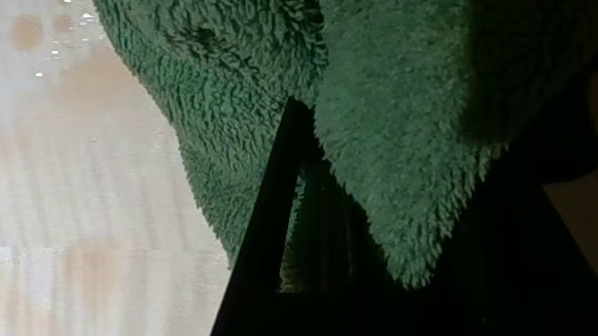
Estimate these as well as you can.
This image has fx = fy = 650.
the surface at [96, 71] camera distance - 27.8 centimetres.
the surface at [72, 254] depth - 29.3 centimetres.
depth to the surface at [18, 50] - 28.7 centimetres.
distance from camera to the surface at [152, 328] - 28.7 centimetres.
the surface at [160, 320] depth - 28.5 centimetres.
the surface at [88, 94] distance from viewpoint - 28.1 centimetres.
